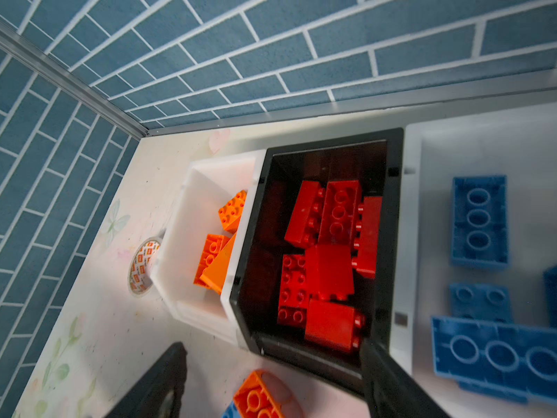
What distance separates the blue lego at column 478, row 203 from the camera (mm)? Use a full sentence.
The distance between the lens and the blue lego at column 478, row 203 is 182 mm.

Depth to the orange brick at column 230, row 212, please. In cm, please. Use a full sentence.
The camera is separated from the orange brick at column 230, row 212 by 31.6 cm.

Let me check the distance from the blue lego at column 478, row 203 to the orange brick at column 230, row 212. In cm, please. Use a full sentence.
The real-world distance between the blue lego at column 478, row 203 and the orange brick at column 230, row 212 is approximately 25.2 cm.

